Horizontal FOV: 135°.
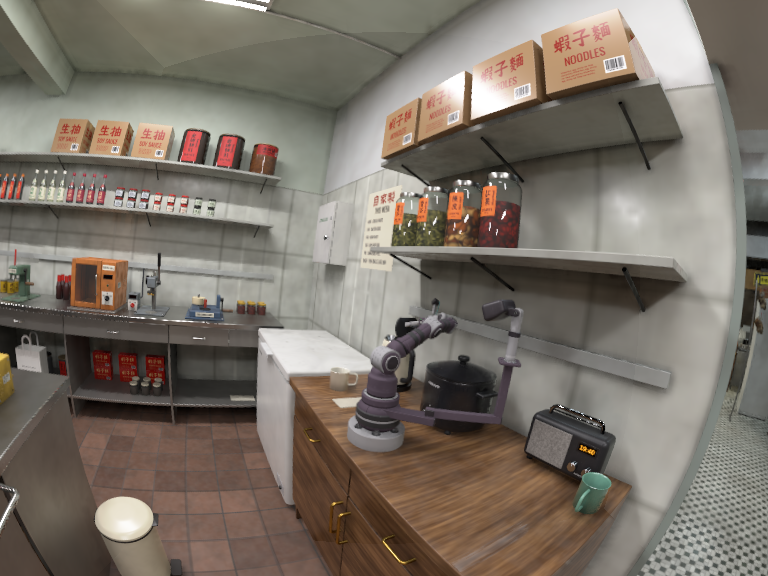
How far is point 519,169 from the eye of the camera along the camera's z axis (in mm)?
1092

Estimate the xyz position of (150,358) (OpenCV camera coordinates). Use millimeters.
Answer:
(-1935, 584, 2175)

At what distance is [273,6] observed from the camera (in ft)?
4.540

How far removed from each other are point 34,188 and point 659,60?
3801mm

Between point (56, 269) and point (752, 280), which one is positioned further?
point (752, 280)

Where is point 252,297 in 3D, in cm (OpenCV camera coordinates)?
(-117.8, 8.5, 275.7)

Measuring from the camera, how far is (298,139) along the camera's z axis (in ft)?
9.144

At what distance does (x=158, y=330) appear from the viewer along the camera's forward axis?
1886 millimetres

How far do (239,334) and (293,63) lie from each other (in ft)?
6.996

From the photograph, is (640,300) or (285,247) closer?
(640,300)

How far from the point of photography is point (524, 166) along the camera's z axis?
1071 millimetres

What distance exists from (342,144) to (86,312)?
8.145ft

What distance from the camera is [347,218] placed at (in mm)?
2330

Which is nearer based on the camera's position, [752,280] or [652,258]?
[652,258]

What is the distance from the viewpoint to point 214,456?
1.774 m

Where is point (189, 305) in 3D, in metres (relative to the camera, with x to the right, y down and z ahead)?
(-1.682, 0.151, 2.472)

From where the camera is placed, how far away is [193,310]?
207.8 centimetres

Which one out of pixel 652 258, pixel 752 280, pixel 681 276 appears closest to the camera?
pixel 652 258

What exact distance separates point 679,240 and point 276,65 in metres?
2.764

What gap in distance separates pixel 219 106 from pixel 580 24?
113.00 inches

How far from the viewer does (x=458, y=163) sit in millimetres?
1249

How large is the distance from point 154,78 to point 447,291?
3.080 meters

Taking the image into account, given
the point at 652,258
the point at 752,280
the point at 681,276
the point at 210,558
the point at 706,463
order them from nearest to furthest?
1. the point at 652,258
2. the point at 681,276
3. the point at 210,558
4. the point at 706,463
5. the point at 752,280
